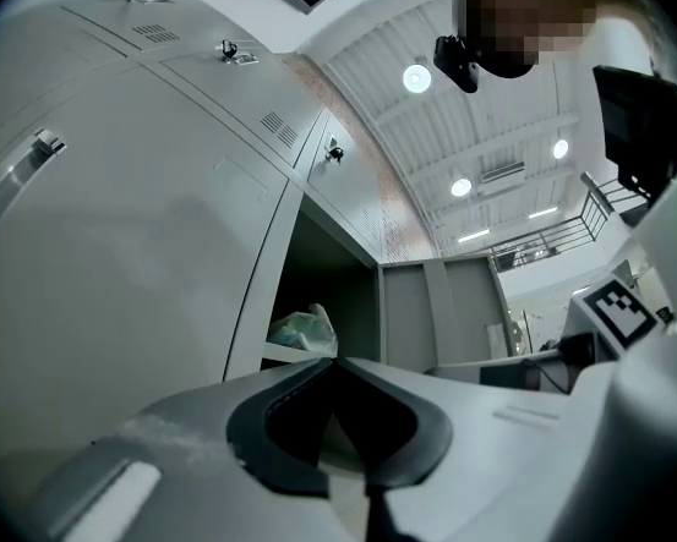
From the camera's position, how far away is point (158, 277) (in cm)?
9.5

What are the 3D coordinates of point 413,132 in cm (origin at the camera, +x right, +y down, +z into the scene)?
(164.0, -291.1, 323.3)

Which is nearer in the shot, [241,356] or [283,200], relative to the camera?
[241,356]

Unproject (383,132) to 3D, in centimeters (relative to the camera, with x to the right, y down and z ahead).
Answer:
(100.2, -289.8, 328.8)

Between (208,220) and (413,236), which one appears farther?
(413,236)

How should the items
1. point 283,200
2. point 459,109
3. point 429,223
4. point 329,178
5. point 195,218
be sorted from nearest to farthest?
1. point 195,218
2. point 283,200
3. point 329,178
4. point 459,109
5. point 429,223

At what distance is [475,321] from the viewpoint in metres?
0.305

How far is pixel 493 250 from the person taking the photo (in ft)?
12.194

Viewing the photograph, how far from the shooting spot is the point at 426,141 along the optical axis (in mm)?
3358

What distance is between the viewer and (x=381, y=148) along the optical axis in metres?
3.310

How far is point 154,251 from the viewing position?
95 mm

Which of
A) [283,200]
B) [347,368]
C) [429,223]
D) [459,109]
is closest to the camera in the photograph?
[347,368]

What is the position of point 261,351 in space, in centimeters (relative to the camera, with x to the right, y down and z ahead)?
(-6.6, 7.2, 14.7)

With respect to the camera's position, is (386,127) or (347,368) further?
(386,127)

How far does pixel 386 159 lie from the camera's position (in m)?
3.215

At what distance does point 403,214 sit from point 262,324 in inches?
116.94

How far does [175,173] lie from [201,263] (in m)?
0.087

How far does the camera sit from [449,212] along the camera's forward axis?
14.728ft

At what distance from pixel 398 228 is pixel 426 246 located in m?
1.883

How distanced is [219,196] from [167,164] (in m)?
0.057

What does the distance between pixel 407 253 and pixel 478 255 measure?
1999mm

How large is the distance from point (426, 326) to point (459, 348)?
7.1 cm

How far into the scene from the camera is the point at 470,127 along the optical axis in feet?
9.607
